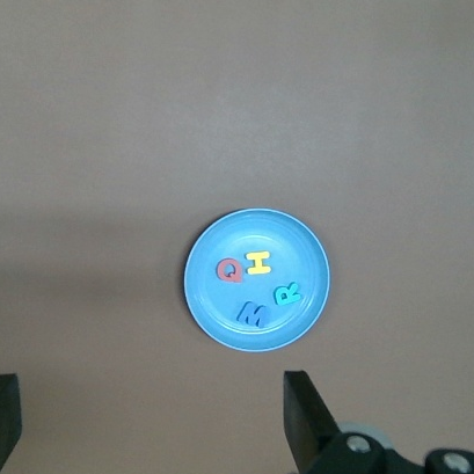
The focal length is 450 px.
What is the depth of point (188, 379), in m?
0.64
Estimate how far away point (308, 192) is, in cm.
61.8
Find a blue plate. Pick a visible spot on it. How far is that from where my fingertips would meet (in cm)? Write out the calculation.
Where the fingertips would meet: at (152, 378), depth ≈ 16.4 cm
Blue plate: at (257, 265), depth ≈ 61.6 cm
Ahead = object depth - fingertip depth = 61.6 - 16.4 = 45.2 cm
Right of the fingertips ≈ 11.5 cm
Down from the fingertips ≈ 1.0 cm
Straight-line distance = sqrt(ahead^2 + right^2 + down^2) = sqrt(45.2^2 + 11.5^2 + 1.0^2) = 46.7 cm
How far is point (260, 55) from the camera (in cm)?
59.9
